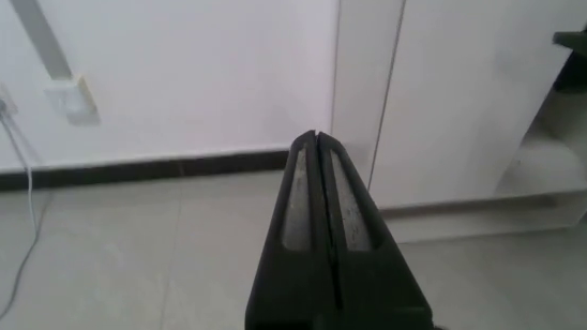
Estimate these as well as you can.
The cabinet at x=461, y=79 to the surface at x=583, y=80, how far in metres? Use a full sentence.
The 3D distance between the cabinet at x=461, y=79 and the surface at x=583, y=80 comes to 0.223 metres.
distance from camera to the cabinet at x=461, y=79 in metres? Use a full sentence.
The estimated depth of the cabinet at x=461, y=79 from the camera is 0.411 metres.
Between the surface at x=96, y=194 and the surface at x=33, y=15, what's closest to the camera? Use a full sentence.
Between the surface at x=96, y=194 and the surface at x=33, y=15, the lens is nearest to the surface at x=33, y=15.
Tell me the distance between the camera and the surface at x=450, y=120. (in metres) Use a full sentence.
The camera's distance to the surface at x=450, y=120 comes out to 0.449 metres.
